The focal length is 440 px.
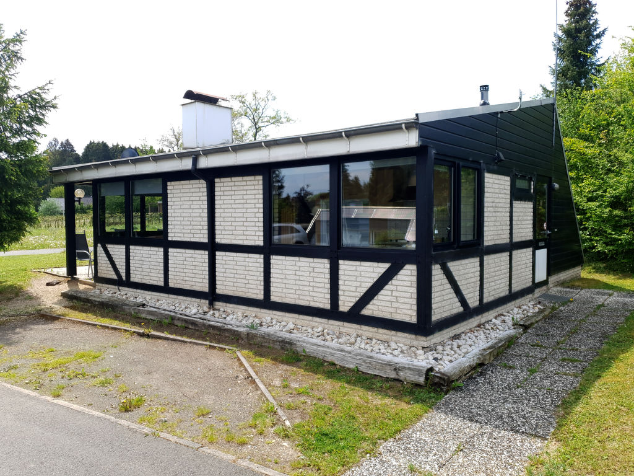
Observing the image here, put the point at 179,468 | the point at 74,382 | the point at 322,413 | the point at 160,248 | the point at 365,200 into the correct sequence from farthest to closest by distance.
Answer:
the point at 160,248 → the point at 365,200 → the point at 74,382 → the point at 322,413 → the point at 179,468

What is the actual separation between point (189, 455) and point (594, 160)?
46.8 feet

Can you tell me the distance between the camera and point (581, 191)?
516 inches

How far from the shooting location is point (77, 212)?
3059 centimetres

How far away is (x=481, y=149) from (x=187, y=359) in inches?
204

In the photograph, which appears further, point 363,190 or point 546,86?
point 546,86

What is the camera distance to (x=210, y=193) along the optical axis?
772cm

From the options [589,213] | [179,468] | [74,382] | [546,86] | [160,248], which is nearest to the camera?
[179,468]

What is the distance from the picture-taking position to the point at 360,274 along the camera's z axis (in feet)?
19.5

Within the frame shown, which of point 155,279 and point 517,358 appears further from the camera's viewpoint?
point 155,279

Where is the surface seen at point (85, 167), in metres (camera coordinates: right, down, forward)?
(-5.09, -1.54, 9.55)

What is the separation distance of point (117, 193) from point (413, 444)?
8.22 meters

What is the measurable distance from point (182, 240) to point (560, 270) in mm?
8712

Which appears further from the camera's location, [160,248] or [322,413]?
[160,248]

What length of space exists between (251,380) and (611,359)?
14.4ft

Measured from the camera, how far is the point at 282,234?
6.85 m

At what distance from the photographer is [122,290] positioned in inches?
378

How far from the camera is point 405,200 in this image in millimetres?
5562

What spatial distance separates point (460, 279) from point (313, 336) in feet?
7.34

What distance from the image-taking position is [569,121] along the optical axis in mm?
15953

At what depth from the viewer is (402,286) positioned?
18.3 feet

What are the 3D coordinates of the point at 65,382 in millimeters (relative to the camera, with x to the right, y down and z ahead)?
(-2834, 1621, 4902)

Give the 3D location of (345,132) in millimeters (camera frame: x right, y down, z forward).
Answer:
(359, -1345, 5547)
